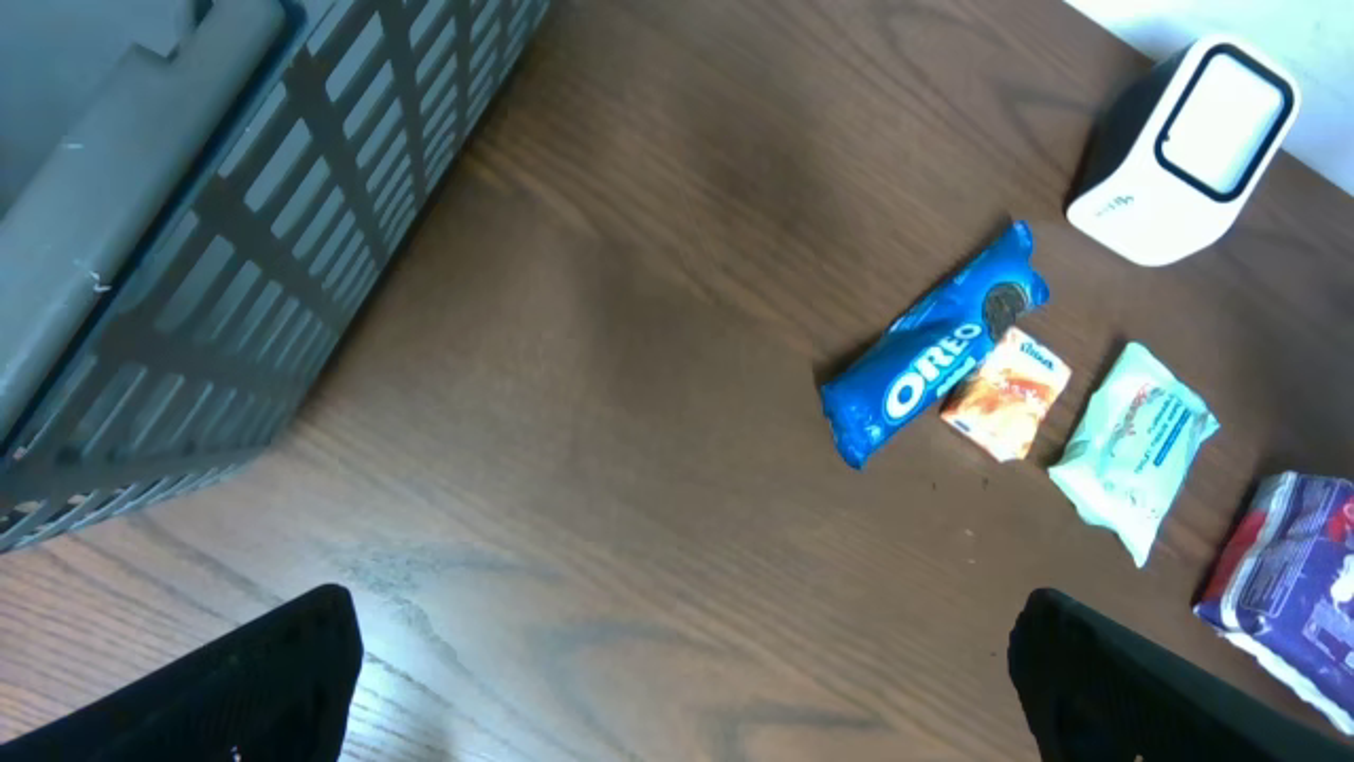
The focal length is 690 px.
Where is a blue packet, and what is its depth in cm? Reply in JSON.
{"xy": [938, 341], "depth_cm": 41.3}
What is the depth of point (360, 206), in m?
0.246
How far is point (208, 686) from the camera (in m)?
0.070
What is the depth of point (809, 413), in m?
0.425
